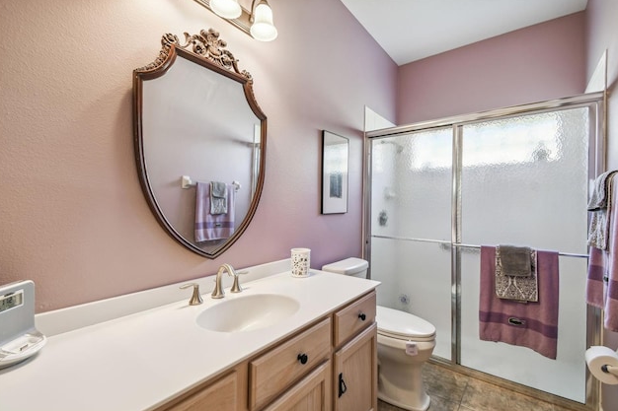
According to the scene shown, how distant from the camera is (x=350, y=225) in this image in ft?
7.50

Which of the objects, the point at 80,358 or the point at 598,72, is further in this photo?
the point at 598,72

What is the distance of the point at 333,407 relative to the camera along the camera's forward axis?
1.10 m

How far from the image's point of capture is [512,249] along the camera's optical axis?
1743mm

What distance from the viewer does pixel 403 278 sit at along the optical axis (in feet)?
7.94

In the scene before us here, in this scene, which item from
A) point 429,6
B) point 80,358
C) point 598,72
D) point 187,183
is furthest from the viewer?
point 429,6

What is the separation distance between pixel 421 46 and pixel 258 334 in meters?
2.92

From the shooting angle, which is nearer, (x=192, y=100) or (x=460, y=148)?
(x=192, y=100)

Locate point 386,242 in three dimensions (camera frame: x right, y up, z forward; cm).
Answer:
(70, -34, 245)

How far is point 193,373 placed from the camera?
65 cm

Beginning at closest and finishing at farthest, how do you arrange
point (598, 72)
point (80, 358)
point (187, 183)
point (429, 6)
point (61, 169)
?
point (80, 358) → point (61, 169) → point (187, 183) → point (598, 72) → point (429, 6)

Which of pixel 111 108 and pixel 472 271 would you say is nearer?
pixel 111 108

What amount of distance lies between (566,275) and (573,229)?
12.2 inches

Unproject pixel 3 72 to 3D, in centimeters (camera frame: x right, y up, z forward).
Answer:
(-84, 37, 75)

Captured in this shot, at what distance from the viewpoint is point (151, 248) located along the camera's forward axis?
1.06m

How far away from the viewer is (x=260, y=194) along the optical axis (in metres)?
1.45

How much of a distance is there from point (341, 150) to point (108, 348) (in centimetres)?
178

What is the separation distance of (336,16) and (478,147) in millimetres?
1442

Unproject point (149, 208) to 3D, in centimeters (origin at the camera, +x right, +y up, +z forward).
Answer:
(-61, -1, 104)

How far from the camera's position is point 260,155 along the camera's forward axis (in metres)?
1.45

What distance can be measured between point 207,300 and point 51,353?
1.58 ft

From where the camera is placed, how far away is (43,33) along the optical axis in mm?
819

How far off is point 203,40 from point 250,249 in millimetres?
996
